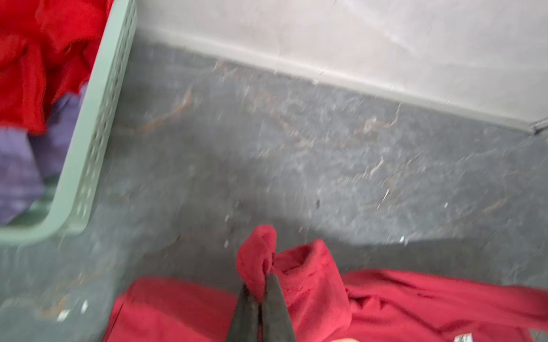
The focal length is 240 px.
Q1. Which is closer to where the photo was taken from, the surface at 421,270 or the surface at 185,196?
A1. The surface at 185,196.

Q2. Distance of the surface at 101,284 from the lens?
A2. 0.202m.

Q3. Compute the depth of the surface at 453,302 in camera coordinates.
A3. 0.295m.

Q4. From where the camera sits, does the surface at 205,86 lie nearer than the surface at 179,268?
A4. No.

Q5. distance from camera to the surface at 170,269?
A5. 0.225m.

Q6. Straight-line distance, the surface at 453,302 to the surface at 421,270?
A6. 0.044m.

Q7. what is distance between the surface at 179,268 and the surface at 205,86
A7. 0.199m.

